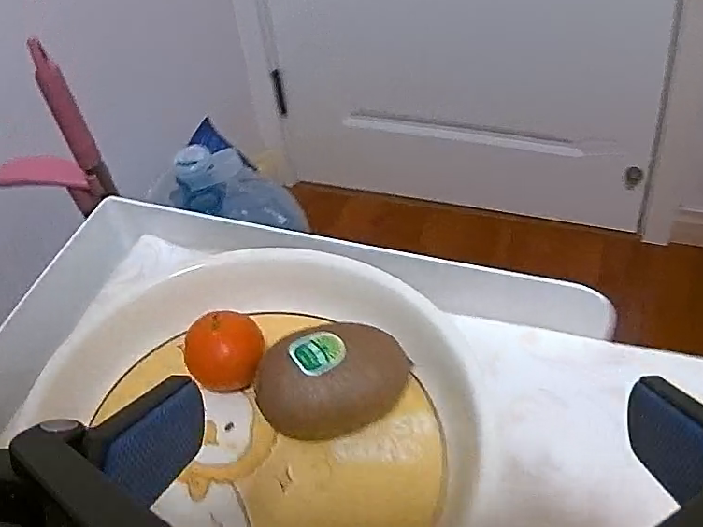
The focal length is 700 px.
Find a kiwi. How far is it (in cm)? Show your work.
Pixel: (325, 380)
Opposite edges: (257, 404), (404, 355)
Size in pixels = √((404 - 257)² + (404 - 355)²) = 155 px
Real size ≈ 6.4 cm
Distance = focal length × real size / size in pixels = 700 × 6.4 / 155 = 28.9 cm
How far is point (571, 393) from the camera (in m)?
0.30
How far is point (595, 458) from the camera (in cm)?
27.6
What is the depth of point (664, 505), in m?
0.26
